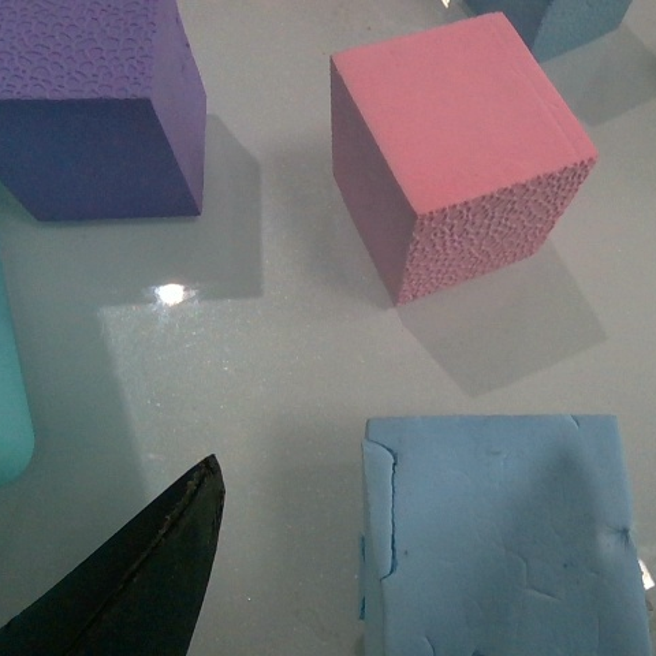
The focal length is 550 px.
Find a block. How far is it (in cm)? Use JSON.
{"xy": [461, 153], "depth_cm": 15.0}
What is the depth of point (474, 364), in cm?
19.7
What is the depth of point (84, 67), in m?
0.150
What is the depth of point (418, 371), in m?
0.195
